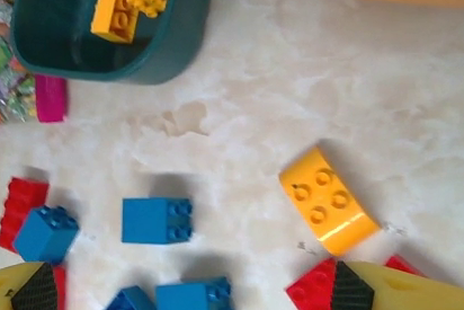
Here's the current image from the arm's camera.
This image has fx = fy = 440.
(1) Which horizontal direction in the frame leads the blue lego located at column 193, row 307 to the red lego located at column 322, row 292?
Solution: Right.
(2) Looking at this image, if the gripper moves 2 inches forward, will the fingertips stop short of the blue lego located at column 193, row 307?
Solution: Yes.
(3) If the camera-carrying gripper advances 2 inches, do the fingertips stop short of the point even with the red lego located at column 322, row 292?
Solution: Yes.
